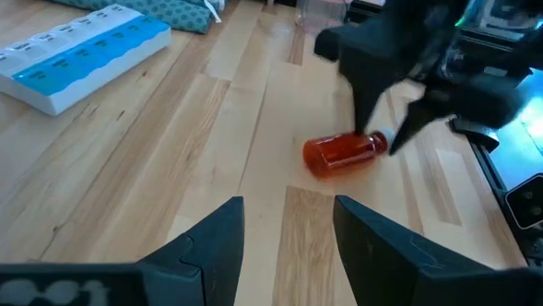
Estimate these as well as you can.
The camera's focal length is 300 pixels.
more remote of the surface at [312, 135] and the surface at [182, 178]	surface at [312, 135]
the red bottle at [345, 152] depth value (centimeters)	30.0
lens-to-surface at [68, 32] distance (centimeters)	33.2
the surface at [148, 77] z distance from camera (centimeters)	35.9
